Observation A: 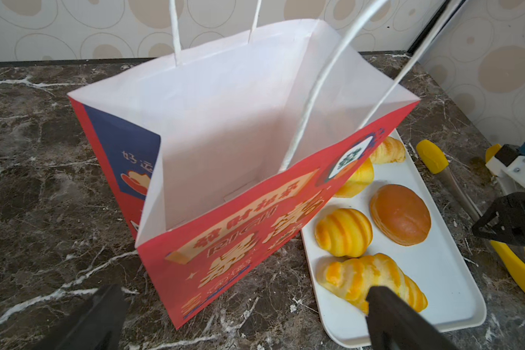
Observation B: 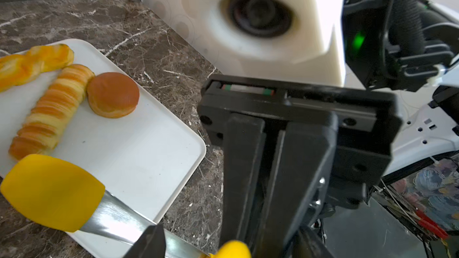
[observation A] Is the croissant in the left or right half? Right
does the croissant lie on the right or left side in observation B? Left
